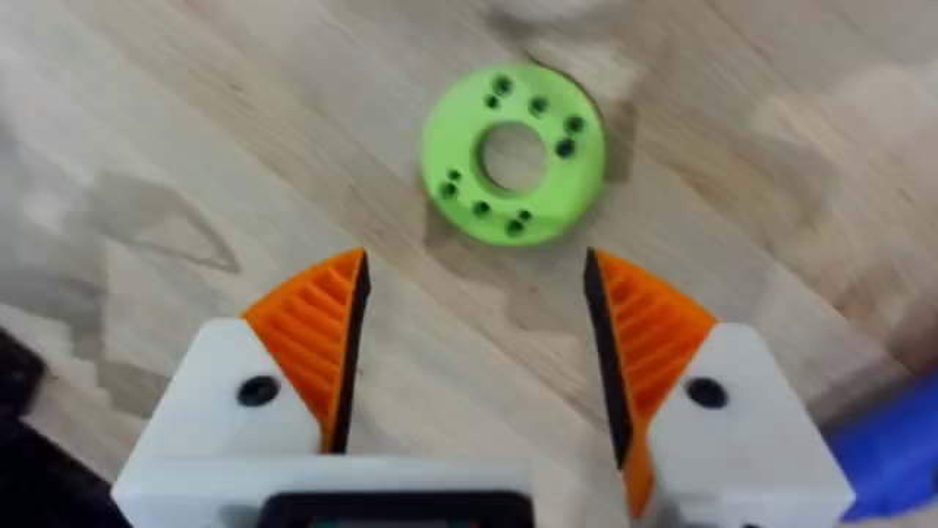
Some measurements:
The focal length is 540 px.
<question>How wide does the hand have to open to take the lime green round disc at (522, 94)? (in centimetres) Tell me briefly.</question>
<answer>In reality, the lime green round disc at (522, 94) is 8.8 centimetres wide.</answer>
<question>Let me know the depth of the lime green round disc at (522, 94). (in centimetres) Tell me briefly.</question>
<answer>The lime green round disc at (522, 94) appears at a camera distance of 24.6 centimetres.</answer>
